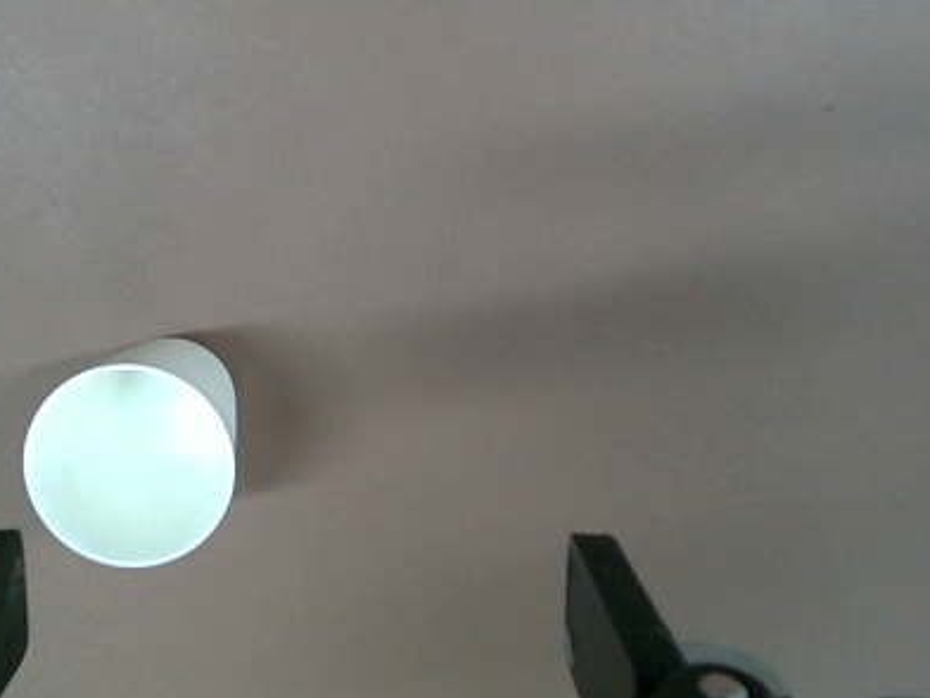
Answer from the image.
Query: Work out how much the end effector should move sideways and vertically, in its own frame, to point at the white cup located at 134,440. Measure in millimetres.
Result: left by 89, down by 51
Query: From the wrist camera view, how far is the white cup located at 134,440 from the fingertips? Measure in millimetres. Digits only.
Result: 265
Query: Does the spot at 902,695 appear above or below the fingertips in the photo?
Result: below
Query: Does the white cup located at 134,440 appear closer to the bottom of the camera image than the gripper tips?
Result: no
